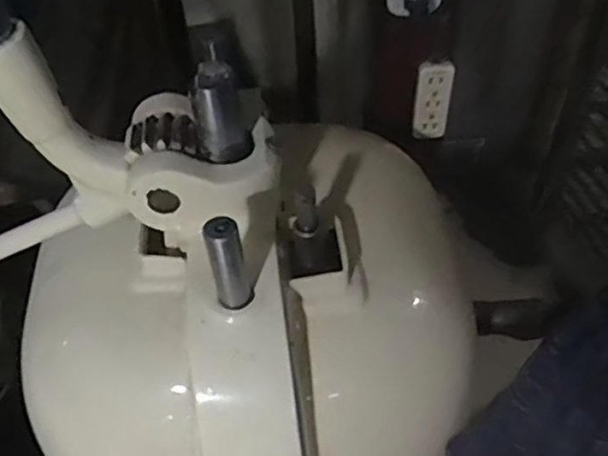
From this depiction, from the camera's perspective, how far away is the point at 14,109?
478mm

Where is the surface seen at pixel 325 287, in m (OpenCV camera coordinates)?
(0.017, 0.048, 0.524)

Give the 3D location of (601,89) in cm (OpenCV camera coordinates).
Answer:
(81.6, -37.9, 180.2)

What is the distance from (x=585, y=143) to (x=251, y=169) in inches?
64.51

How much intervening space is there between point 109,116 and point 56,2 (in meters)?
0.202

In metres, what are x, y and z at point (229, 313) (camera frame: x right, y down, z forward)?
(-0.056, 0.064, 0.486)

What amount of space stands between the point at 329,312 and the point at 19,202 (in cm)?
66.8

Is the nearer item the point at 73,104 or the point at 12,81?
the point at 12,81

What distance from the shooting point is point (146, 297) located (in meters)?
0.554

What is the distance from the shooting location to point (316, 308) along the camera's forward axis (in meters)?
0.529

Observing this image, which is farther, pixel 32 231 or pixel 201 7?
pixel 201 7

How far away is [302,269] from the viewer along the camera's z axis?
56.3cm

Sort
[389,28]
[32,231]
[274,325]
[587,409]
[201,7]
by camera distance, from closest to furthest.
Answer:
[587,409] < [274,325] < [32,231] < [389,28] < [201,7]

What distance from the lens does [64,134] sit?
500mm

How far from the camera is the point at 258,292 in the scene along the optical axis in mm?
509

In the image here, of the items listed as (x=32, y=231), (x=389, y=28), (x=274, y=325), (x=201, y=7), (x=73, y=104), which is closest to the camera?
(x=274, y=325)

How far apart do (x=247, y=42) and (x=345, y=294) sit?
54.59 inches

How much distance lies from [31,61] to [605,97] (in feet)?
5.740

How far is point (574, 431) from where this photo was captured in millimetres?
305

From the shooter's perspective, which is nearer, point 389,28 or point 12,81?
point 12,81

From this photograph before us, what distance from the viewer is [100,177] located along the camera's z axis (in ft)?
1.732

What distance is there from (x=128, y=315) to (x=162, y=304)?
3.4 cm

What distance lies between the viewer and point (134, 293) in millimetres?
559
